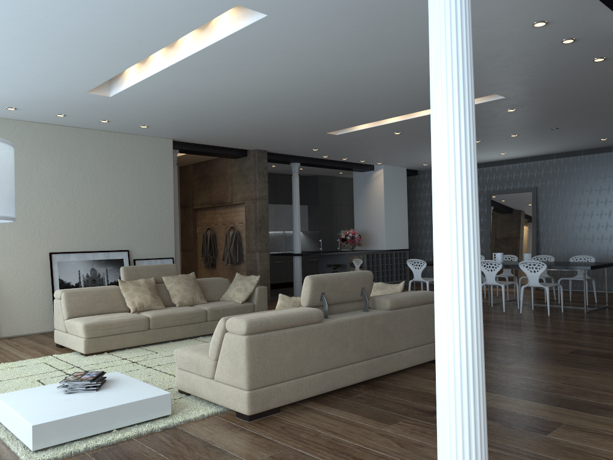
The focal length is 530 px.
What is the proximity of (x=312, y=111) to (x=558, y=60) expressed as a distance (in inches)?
124

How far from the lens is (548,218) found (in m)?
11.8

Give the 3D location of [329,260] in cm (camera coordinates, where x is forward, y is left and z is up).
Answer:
(1233, -54, -72)

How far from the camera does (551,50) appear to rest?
16.8 ft

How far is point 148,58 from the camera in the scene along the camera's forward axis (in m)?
5.63

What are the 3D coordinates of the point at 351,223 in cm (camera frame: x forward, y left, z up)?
(1539, -131, 18)

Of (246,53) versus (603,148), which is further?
(603,148)

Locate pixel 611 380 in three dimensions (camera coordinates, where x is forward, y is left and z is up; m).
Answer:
(4.44, -2.55, -1.26)

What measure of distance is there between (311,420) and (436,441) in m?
0.86

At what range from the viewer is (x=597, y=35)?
4751 millimetres

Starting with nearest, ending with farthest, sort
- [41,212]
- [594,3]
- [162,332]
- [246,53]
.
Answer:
1. [594,3]
2. [246,53]
3. [162,332]
4. [41,212]

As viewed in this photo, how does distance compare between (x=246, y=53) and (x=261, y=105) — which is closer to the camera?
(x=246, y=53)

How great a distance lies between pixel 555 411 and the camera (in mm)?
3696

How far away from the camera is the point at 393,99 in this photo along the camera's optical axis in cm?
679

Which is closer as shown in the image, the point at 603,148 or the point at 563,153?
the point at 603,148

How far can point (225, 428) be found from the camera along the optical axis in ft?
11.5

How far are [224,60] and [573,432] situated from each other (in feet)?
13.9

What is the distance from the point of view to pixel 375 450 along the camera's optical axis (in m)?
3.09

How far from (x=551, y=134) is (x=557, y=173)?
2.53m

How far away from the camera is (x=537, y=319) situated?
767 cm

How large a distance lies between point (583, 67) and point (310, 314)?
13.5 ft

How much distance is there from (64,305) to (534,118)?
7.09 meters

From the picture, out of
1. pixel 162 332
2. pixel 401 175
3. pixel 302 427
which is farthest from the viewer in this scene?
pixel 401 175
